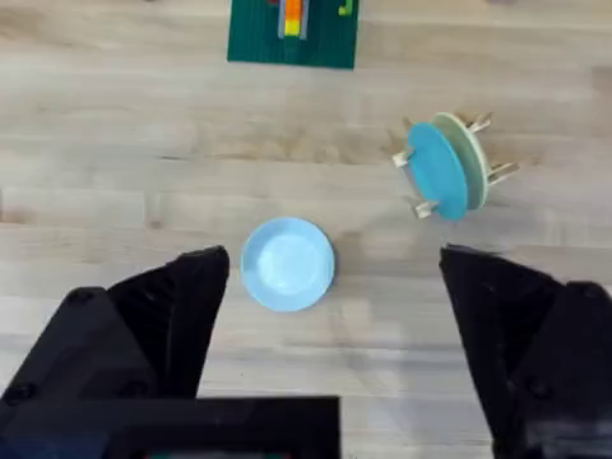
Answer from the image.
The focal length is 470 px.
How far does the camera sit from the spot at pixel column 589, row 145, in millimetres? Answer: 555 millimetres
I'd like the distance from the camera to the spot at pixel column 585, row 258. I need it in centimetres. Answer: 55.1 centimetres
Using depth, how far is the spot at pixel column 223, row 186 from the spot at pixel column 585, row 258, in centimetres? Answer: 45.3 centimetres
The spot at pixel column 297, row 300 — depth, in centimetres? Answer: 56.7 centimetres
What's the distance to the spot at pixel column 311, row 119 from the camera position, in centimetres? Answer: 58.1 centimetres
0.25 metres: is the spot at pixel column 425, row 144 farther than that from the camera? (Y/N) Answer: Y
